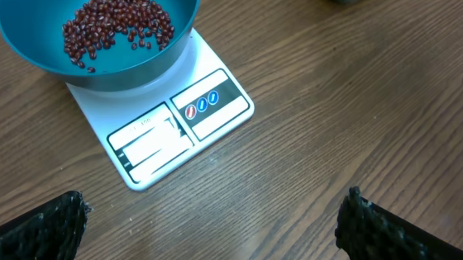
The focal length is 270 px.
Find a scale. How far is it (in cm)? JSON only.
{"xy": [158, 122], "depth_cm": 27.0}
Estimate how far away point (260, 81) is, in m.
0.319
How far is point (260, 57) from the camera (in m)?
0.332
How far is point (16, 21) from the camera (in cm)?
22.6
